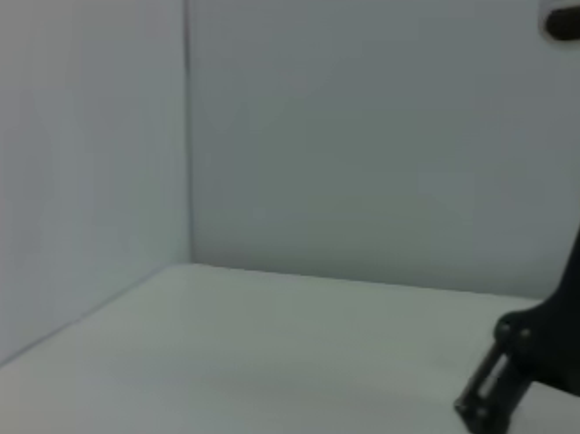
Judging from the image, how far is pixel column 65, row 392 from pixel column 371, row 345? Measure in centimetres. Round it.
Measured point to point, pixel column 65, row 392 and pixel column 371, row 345 are 23 centimetres apart.
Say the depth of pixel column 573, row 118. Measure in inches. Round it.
From the viewpoint of this photo, pixel column 573, row 118 is 35 inches away.
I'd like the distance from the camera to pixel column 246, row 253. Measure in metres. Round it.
The estimated depth of pixel column 246, row 253 from the camera is 1.03 metres.
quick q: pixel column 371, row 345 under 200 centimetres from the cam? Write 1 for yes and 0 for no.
1
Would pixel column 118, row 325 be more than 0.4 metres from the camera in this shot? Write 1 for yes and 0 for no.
1
